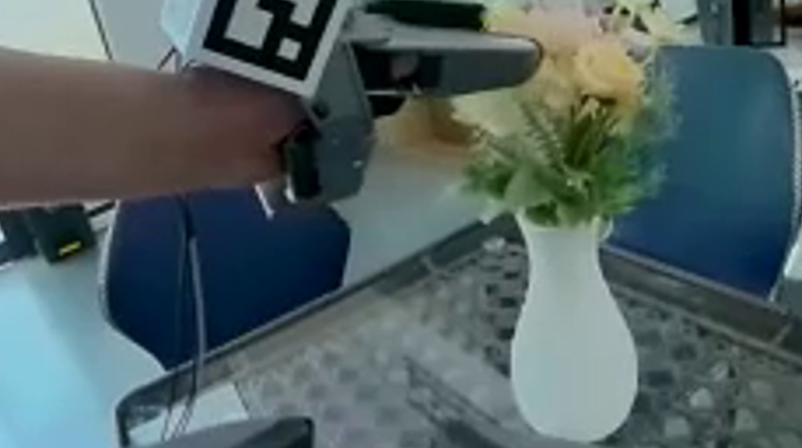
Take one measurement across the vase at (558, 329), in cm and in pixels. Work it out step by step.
Actual span ≈ 8.6 cm
Edge pixels: (516, 329), (628, 329)
Apparent span = 628 - 516 = 112 px
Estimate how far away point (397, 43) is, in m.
0.258
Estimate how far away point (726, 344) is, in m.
0.463
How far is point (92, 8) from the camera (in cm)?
300.9
